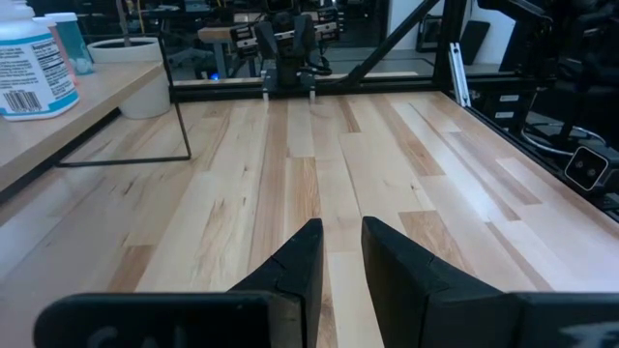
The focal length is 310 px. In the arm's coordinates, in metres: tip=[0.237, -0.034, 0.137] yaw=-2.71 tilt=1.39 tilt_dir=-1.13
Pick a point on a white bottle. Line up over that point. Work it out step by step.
White bottle: at (40, 96)
Going straight down, the gripper lands: below the picture
Offset right in the picture ≈ -0.214 m
Offset up in the picture ≈ 0.144 m
Picture right, in the arm's axes = (cos(yaw), sin(yaw)) = (cos(-2.71), sin(-2.71)) = (-0.908, -0.418)
Picture up, in the arm's axes = (-sin(yaw), cos(yaw)) = (0.418, -0.908)
Move = offset right · picture right + offset up · picture up = -0.214 · (-0.908, -0.418) + 0.144 · (0.418, -0.908) = (0.255, -0.041) m
Target = tip + move = (0.237, -0.034) + (0.255, -0.041) = (0.492, -0.075) m
Distance to move = √(0.255² + (-0.041)²) = 0.258 m
Already lined up (within 0.02 m)? 0.258 ≥ 0.02, so no
